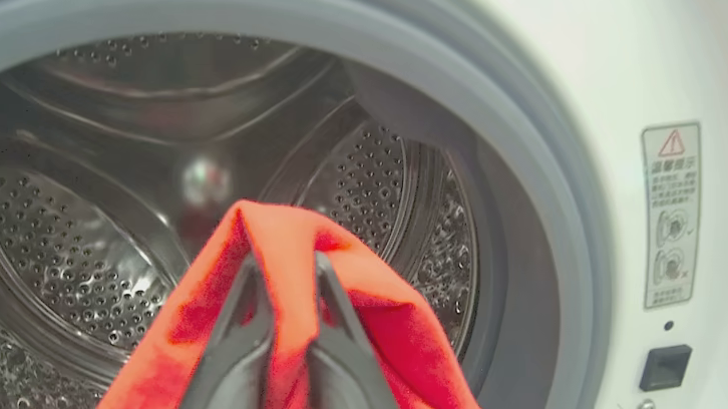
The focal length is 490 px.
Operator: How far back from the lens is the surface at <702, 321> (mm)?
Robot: Around 195 mm.
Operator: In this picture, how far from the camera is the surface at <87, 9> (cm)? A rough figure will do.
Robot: Close to 10 cm.
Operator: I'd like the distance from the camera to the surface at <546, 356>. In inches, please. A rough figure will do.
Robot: 8 in, roughly.
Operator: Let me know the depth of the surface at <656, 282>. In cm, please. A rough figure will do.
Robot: That's 18 cm.
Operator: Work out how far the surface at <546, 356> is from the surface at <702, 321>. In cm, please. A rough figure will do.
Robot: Approximately 6 cm.
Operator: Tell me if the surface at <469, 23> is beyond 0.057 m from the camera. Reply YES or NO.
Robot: YES.
